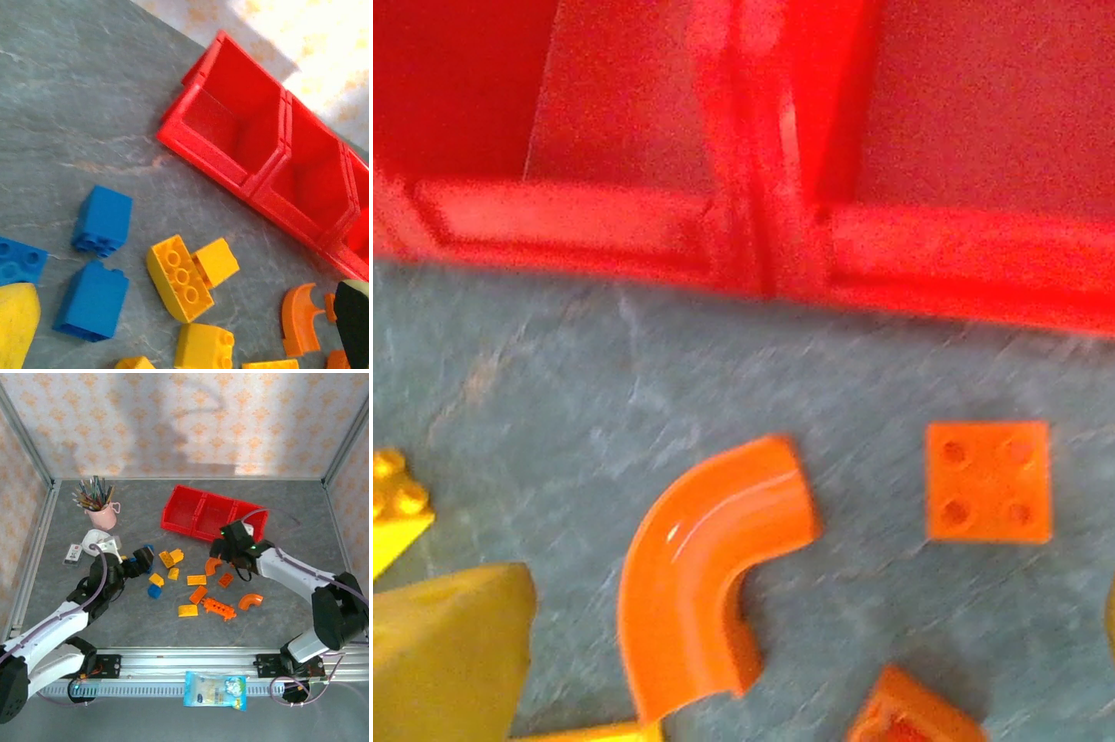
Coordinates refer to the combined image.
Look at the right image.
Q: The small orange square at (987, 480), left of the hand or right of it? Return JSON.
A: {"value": "right"}
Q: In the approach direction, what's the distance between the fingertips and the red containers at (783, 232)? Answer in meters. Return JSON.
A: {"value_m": 0.07}
